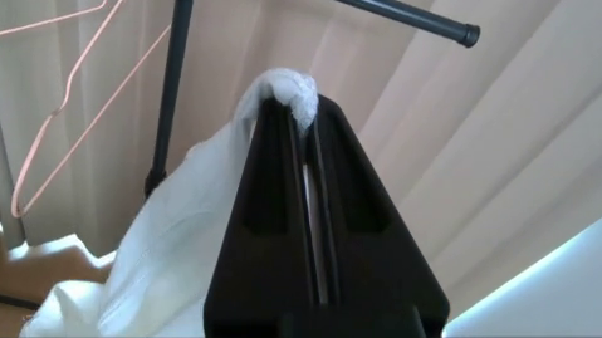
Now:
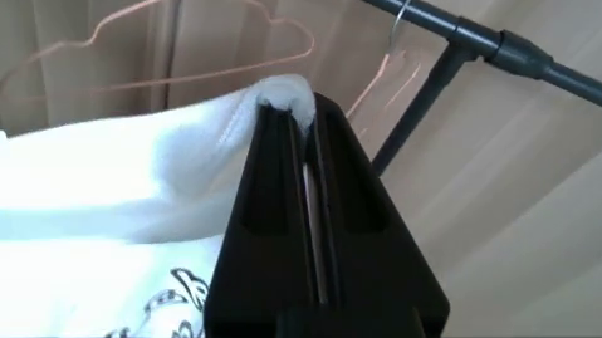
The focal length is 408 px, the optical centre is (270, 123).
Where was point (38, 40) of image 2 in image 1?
out of view
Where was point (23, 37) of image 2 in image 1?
out of view
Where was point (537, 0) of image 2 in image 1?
out of view
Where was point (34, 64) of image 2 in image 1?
out of view
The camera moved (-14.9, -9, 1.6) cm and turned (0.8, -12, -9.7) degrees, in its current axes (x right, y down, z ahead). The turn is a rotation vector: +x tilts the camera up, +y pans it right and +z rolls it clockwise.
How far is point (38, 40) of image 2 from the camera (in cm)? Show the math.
Same point in image 1: out of view, so can't triangulate
Estimated depth ≈ 99.2 cm
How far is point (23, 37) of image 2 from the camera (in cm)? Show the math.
Same point in image 1: out of view, so can't triangulate
Estimated depth ≈ 99.6 cm
